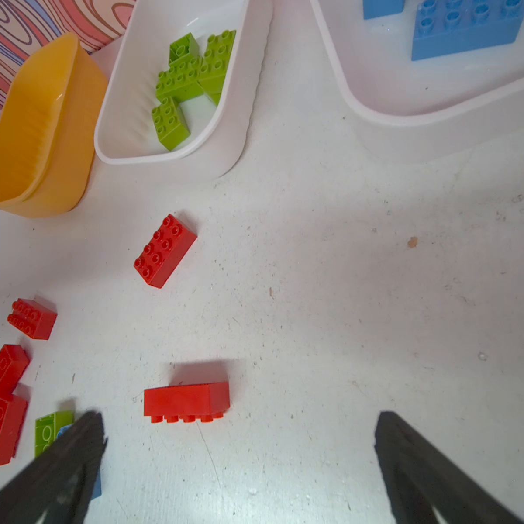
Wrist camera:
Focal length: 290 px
If the end effector travels 22 centimeters straight along where it's pointed, does it stop short of the lime green lego near (169, 121)? (Y/N)
=> Y
Fingertips to the blue lego near (457, 26): how far?
=> approx. 28.6 centimeters
what correction lines the end effector up with the lime green lego near (169, 121)? horizontal and vertical
=> 6.9 centimeters left; 7.0 centimeters up
How far must the jaws travel forward to reach the level of the red lego near (172, 241)?
=> approx. 20.2 centimeters
how far is the red lego near (172, 241) off the gripper centerline, left or right?
=> 5.9 centimeters left
